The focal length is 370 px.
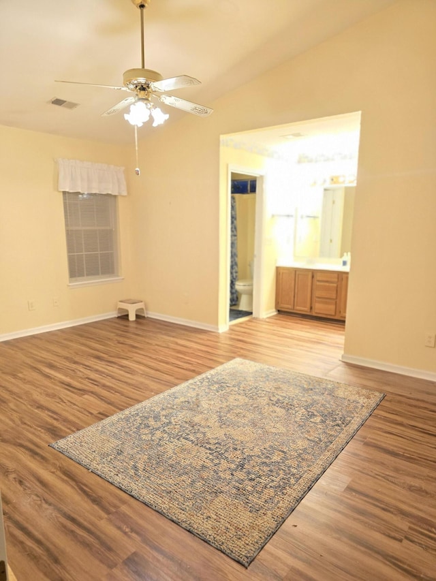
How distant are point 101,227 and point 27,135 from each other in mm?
1556

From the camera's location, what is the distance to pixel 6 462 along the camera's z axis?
7.40 feet

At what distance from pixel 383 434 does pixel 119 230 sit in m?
4.65

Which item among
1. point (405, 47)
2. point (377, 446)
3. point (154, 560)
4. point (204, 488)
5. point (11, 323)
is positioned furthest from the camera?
point (11, 323)

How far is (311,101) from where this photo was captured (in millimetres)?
3742

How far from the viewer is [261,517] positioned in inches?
72.2

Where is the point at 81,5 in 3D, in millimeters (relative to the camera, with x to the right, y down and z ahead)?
(-972, -2031, 2611)

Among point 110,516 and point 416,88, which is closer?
point 110,516

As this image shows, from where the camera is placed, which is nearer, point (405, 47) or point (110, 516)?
point (110, 516)

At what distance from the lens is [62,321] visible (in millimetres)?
5203

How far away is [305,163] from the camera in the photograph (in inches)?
237

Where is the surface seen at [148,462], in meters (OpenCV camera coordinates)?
(-0.43, 1.06, 2.26)

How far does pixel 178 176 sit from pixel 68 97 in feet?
5.55

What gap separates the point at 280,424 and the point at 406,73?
3169mm

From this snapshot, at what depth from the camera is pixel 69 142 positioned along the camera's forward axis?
16.4 ft

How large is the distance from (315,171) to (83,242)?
3837 millimetres

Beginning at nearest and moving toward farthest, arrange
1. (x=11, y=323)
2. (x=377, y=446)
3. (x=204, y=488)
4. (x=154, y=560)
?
(x=154, y=560) → (x=204, y=488) → (x=377, y=446) → (x=11, y=323)

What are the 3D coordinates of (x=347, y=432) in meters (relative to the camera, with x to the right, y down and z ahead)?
(0.91, 1.00, 2.58)

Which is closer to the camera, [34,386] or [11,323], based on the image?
[34,386]

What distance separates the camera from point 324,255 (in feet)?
19.7

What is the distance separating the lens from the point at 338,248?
5.81 meters

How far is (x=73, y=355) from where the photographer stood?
161 inches

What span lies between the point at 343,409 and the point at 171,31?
3389 mm
